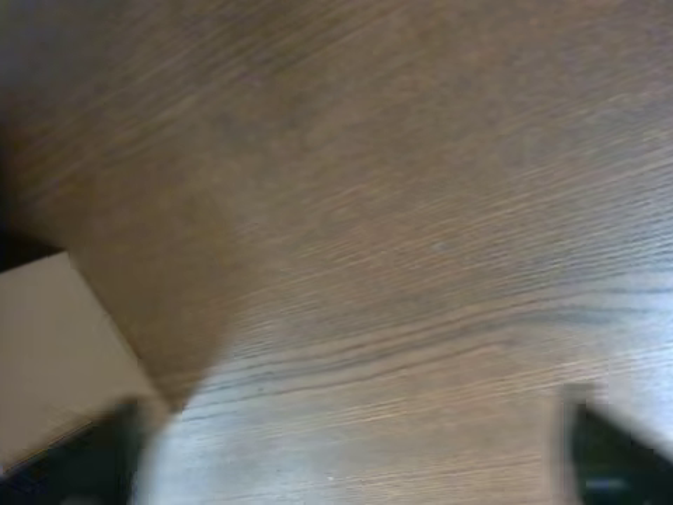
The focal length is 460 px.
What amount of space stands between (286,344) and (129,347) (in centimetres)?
11.7

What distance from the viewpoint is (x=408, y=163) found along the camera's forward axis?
8.66 inches

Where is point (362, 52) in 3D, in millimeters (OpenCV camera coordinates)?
(12, -93, 211)

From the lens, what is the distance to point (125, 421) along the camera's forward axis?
0.083m

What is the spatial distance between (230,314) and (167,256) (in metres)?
0.052

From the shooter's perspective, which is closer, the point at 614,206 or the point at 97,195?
the point at 614,206

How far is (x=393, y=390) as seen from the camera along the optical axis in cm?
26.3

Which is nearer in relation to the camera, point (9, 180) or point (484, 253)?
point (484, 253)

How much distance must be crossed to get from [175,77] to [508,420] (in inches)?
10.15

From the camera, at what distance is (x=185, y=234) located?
10.71 inches

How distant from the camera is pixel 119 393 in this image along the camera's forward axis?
0.294 m

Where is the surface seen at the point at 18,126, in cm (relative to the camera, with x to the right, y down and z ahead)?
(-19.4, -7.7, 28.5)

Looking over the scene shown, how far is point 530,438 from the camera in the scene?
0.246 meters

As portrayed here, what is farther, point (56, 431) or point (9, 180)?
point (9, 180)

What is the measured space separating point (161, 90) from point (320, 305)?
0.145 meters

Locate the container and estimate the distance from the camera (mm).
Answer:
(10, 349), 250 mm

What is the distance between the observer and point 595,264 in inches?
8.19

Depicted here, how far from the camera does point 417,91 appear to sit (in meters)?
0.209
